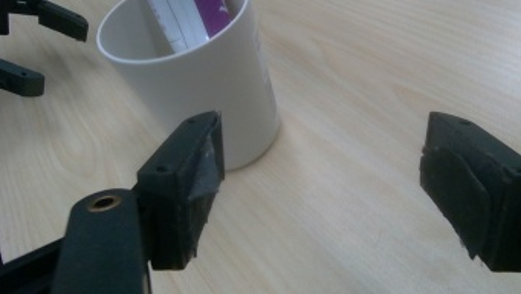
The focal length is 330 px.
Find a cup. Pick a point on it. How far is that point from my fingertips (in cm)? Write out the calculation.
Where the fingertips would meet: pixel (319, 129), depth ~ 11.2 cm
Cup: pixel (207, 78), depth ~ 14.7 cm
Forward = object depth - fingertip depth = 14.7 - 11.2 = 3.5 cm
Right of the fingertips ~ -4.7 cm
Down from the fingertips ~ -2.0 cm
Straight-line distance = sqrt(forward**2 + right**2 + down**2) = sqrt(3.5**2 + (-4.7)**2 + (-2.0)**2) = 6.2 cm
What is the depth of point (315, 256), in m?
0.169
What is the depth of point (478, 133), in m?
0.082
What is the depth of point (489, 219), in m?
0.071
